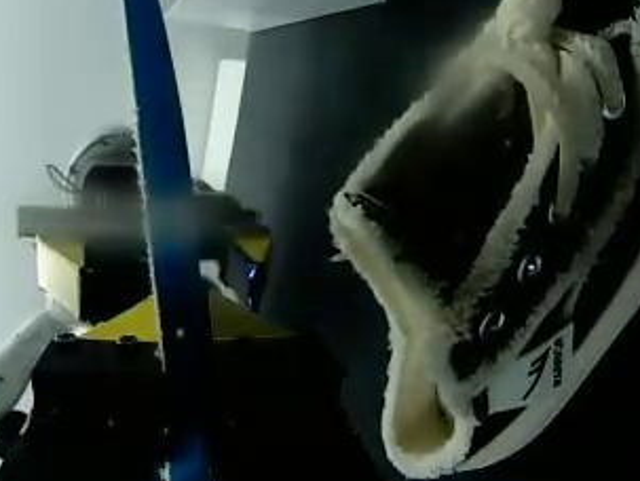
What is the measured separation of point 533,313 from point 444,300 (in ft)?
0.115

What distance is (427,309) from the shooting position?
0.114 metres

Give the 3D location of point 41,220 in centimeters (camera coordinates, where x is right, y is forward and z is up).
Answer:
(-14.6, 20.4, 0.5)

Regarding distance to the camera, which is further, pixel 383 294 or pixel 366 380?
pixel 366 380

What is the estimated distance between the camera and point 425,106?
0.143 metres

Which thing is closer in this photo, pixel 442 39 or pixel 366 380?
pixel 442 39

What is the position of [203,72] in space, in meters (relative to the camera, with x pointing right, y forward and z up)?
(-0.388, 1.409, 0.572)

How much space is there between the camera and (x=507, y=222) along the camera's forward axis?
0.112 meters

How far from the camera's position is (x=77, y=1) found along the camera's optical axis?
3.689ft

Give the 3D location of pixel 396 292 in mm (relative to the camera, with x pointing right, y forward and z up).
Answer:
(20, 117, -14)

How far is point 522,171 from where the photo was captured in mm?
114

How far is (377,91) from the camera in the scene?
0.329 m

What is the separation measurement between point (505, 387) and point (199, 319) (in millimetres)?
110

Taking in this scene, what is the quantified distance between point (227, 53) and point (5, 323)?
1.399 m

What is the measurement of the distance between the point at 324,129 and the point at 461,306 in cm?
32.0

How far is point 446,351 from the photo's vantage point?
0.116 m

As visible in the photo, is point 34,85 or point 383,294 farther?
point 34,85

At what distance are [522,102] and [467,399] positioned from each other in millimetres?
90

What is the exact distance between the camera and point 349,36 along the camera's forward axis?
364 millimetres

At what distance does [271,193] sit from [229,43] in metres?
1.091

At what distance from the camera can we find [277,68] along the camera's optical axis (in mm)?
522

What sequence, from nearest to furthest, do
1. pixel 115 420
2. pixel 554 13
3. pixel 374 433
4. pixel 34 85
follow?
pixel 115 420 → pixel 554 13 → pixel 374 433 → pixel 34 85

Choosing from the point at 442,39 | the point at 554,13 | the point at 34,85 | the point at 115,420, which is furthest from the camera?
the point at 34,85
